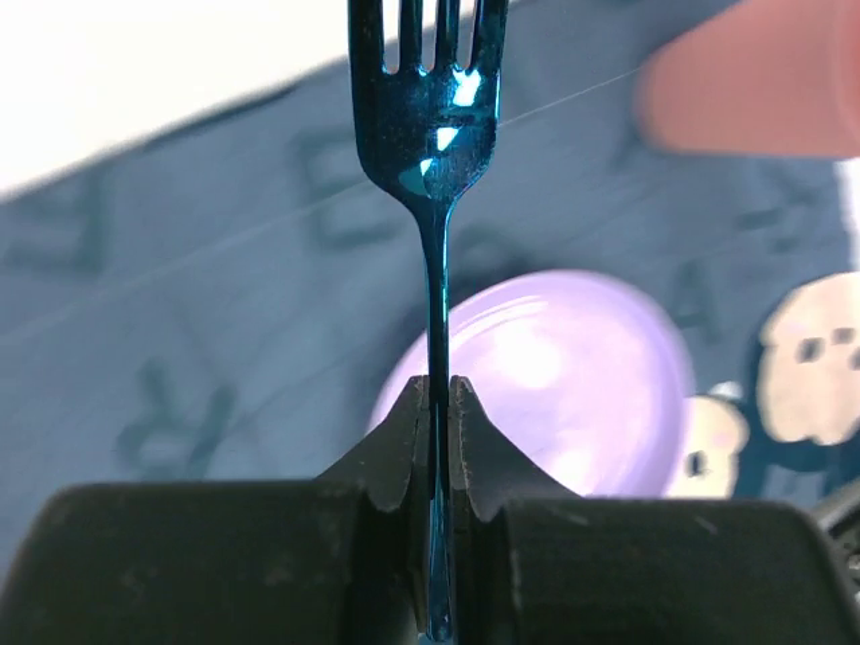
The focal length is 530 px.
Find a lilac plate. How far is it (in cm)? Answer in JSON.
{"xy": [574, 362], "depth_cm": 31.2}
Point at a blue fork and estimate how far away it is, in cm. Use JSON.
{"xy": [425, 121], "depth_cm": 9.8}
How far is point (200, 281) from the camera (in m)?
0.246
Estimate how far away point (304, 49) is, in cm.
23.8
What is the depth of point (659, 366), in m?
0.313
